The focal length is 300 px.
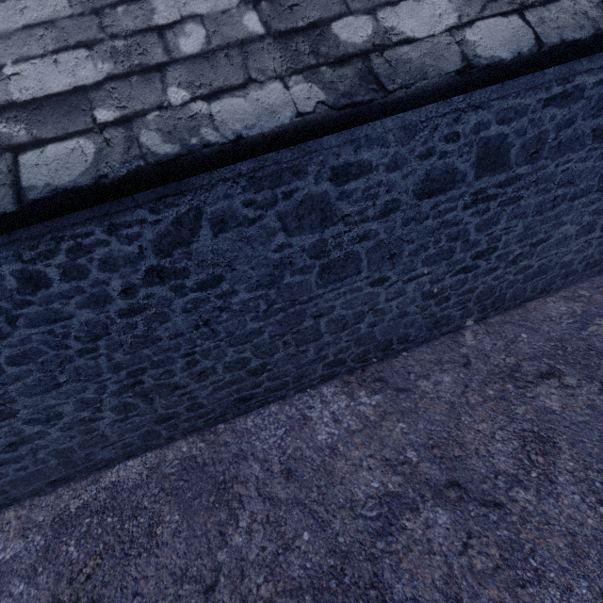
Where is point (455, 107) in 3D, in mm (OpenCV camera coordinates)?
(1224, -1539, 2396)

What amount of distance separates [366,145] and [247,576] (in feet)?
11.8

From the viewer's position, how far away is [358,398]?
3.53m

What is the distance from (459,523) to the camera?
2457mm

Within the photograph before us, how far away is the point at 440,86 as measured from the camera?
2084mm

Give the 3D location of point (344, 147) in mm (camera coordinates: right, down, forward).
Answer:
(328, -1179, 2307)

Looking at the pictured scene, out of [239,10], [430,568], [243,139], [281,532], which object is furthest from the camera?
[281,532]

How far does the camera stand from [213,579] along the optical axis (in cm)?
251

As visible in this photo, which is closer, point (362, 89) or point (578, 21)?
point (362, 89)

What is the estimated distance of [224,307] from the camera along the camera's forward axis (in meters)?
2.78

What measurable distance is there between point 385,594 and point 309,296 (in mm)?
2408

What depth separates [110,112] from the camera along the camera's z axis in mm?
1906

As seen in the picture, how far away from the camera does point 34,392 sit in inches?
106

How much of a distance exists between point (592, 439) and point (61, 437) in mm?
5070

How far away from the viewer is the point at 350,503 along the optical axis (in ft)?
8.95

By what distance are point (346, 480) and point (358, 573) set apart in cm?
67

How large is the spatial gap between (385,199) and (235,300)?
5.30 feet

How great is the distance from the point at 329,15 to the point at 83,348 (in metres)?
3.22

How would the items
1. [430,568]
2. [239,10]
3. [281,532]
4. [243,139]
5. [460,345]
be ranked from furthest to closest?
[460,345] > [281,532] > [430,568] > [239,10] > [243,139]

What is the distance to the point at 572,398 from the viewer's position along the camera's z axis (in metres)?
3.02

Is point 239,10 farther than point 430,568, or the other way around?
point 430,568

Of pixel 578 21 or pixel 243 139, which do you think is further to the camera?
pixel 578 21

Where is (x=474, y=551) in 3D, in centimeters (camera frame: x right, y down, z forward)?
(132, 191, 231)
